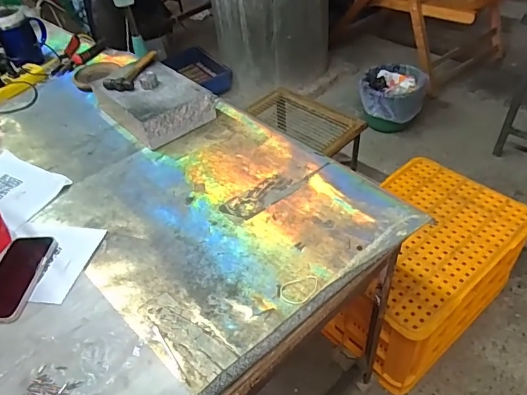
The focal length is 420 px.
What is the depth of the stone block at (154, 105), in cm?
86.4
